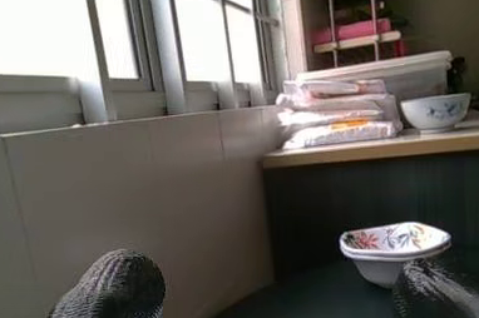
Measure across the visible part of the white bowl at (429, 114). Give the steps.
Real size ≈ 9.7 cm
Opposite edges: (406, 117), (466, 110)
Size in pixels = √((466 - 406)² + (117 - 110)²) = 60 px
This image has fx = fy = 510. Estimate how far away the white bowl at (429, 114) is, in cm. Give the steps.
Distance from the camera = focal length × real size / size in pixels = 510 × 9.7 / 60 = 82.5 cm
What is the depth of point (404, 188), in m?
0.832
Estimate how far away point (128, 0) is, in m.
0.712
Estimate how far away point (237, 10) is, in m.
1.015
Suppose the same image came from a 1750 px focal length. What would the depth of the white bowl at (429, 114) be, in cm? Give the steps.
Distance from the camera = focal length × real size / size in pixels = 1750 × 9.7 / 60 = 282.9 cm
